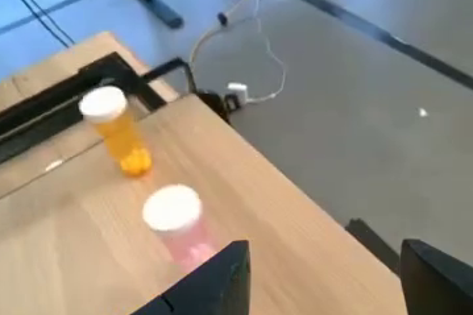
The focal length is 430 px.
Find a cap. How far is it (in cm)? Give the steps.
Location: (173, 203)
Opposite edges: (144, 208), (200, 208)
Size in the image = 200 - 144 = 56 px
Real size ≈ 2.8 cm
Depth = focal length · real size / size in the image = 430 · 2.8 / 56 = 21.5 cm
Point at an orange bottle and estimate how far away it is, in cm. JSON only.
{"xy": [103, 106], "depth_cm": 25.2}
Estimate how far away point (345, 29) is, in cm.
209.8
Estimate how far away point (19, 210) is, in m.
0.289
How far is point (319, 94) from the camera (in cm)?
182.7
